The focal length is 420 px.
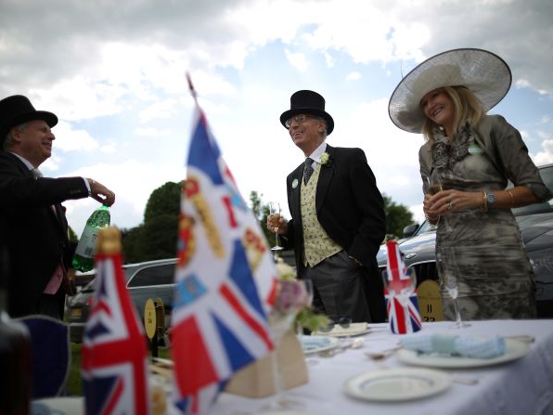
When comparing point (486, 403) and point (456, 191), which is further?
point (456, 191)

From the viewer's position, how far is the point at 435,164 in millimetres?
2661

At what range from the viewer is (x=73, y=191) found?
8.00 ft

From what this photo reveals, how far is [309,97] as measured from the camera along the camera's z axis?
357 cm

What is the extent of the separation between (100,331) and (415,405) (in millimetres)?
714

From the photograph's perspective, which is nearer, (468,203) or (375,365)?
(375,365)

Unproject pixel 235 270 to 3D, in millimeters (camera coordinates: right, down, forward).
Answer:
(-102, 156, 1037)

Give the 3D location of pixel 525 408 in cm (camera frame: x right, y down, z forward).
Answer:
(67, 54, 114)

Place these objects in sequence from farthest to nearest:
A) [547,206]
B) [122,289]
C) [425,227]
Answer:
[425,227] → [547,206] → [122,289]

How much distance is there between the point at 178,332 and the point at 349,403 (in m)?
0.46

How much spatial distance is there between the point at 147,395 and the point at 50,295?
211 cm

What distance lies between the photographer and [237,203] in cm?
115

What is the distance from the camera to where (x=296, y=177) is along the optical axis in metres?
3.70

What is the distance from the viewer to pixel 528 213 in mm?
3937

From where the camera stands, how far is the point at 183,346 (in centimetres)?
96

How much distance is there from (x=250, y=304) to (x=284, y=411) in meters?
0.26

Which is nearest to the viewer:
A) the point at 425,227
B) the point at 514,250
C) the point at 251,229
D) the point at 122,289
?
the point at 122,289

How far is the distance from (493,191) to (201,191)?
188cm

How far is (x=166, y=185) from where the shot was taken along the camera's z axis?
3801 centimetres

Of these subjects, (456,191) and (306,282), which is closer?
(306,282)

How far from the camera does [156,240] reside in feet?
112

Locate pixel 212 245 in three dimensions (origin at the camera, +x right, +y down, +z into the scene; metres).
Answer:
(-0.16, 0.09, 1.04)

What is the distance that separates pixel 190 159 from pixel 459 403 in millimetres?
874
